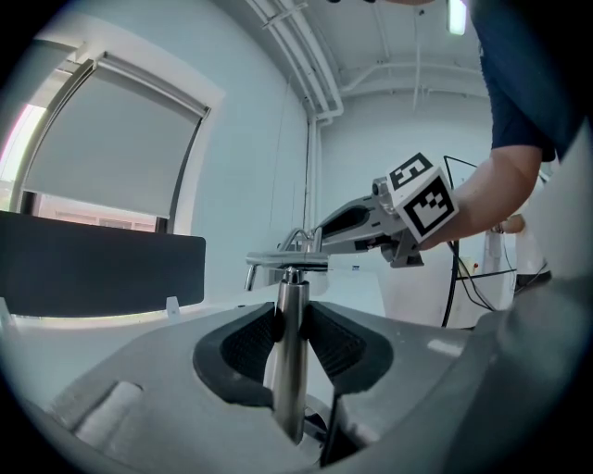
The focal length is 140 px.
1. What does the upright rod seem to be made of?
It seems to be made of polished metal.
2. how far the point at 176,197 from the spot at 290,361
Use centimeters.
80.7
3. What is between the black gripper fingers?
A shiny, silver cylindrical rod is held between the black gripper fingers.
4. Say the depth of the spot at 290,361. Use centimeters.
9.5
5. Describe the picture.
A gripper with black fingers holds an upright silver rod in a white room, while a person's arm reaches in beside a second grey device carrying black-and-white marker patterns, near a window with a lowered blind.
